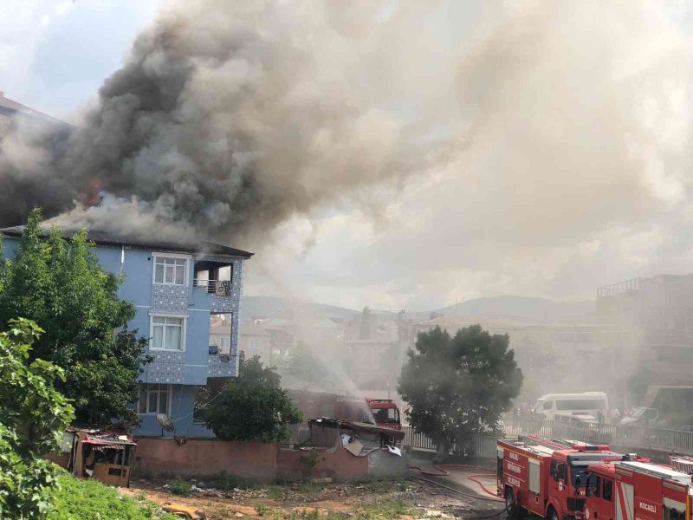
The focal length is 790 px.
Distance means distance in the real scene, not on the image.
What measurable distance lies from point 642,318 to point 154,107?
152 feet

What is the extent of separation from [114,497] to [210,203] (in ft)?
63.2

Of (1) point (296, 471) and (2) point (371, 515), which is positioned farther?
(1) point (296, 471)

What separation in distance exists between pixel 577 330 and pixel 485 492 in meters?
52.4

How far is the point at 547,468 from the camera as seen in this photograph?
74.1ft

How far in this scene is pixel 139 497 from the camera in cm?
2200

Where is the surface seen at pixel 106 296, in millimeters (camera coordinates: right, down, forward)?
(-8894, 1367, 29172)

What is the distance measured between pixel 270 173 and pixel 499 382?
48.8ft

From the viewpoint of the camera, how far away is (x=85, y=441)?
24656 mm

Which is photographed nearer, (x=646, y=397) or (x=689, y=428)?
(x=689, y=428)

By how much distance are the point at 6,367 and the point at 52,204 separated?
3347 centimetres

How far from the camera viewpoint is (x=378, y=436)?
33875mm

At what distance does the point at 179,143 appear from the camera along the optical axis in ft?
123

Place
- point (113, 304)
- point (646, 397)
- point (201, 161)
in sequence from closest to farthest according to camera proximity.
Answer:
point (113, 304) < point (201, 161) < point (646, 397)

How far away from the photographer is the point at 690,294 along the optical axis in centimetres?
6300

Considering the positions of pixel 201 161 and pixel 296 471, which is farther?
pixel 201 161

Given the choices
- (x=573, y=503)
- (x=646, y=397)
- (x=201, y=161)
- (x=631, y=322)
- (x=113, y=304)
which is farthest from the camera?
(x=631, y=322)

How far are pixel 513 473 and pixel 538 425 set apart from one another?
564 inches

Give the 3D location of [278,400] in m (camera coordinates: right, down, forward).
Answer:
(-2.61, 5.39, 30.11)

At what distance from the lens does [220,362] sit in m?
34.7

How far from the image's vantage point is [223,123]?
38.0m

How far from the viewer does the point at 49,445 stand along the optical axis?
33.2 feet

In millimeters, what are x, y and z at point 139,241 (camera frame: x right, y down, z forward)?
(-8695, -784, 33062)
